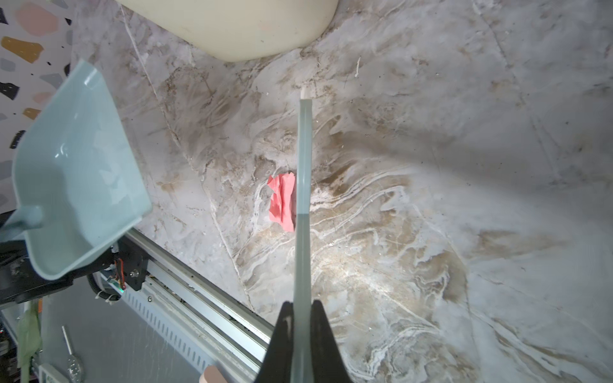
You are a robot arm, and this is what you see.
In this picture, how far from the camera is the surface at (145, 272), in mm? About 388 millimeters.
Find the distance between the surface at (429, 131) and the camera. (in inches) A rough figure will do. About 8 inches.
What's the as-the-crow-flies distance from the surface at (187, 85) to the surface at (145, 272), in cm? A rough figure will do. About 31 centimeters.
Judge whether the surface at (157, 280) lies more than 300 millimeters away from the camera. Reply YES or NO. YES.
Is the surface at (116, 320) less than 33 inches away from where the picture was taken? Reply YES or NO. YES.
